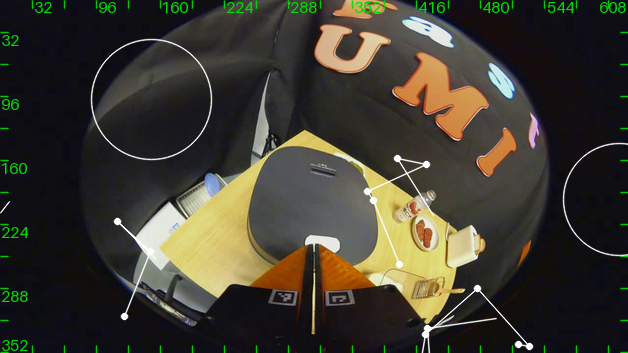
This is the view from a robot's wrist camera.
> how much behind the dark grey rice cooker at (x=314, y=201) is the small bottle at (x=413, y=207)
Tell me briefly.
Around 234 millimetres deeper.
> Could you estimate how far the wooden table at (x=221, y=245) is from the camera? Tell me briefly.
About 307 millimetres from the camera.
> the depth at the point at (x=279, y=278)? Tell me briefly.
About 84 millimetres.
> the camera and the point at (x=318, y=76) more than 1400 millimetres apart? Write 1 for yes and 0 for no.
0
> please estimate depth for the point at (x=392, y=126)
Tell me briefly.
The camera is 617 millimetres from the point at (x=392, y=126).
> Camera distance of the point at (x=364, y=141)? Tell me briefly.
I'd say 744 millimetres.
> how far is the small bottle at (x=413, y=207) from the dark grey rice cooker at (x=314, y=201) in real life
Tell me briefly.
approx 441 millimetres
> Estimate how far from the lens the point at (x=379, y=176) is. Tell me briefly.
The camera is 731 millimetres from the point at (x=379, y=176).
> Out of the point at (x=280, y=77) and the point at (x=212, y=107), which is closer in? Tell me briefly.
Closer: the point at (x=212, y=107)
